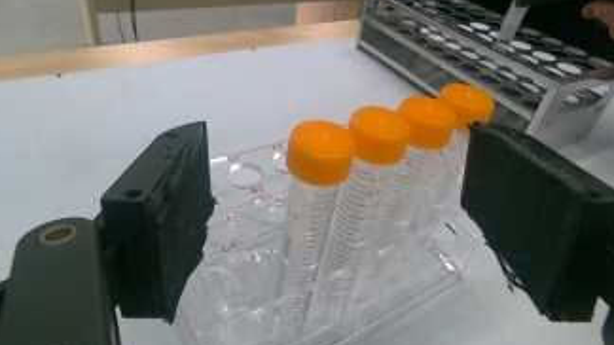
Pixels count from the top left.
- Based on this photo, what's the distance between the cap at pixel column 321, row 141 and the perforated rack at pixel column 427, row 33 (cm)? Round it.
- 35 cm or so.
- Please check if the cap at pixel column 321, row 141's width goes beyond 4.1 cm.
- No
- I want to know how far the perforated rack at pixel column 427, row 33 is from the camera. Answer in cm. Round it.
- Around 43 cm.
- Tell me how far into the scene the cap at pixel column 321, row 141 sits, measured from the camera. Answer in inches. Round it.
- The cap at pixel column 321, row 141 sits about 5 in away.
